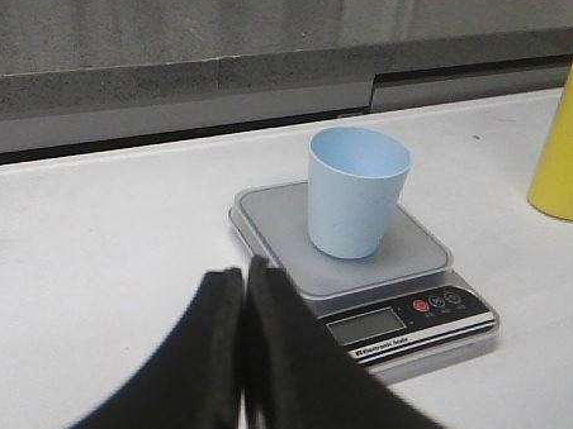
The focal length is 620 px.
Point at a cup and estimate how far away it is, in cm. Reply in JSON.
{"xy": [359, 163], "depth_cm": 49.6}
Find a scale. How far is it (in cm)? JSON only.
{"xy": [403, 314], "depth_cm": 45.3}
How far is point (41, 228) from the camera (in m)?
0.540
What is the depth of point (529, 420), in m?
0.404
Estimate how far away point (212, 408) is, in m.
0.074
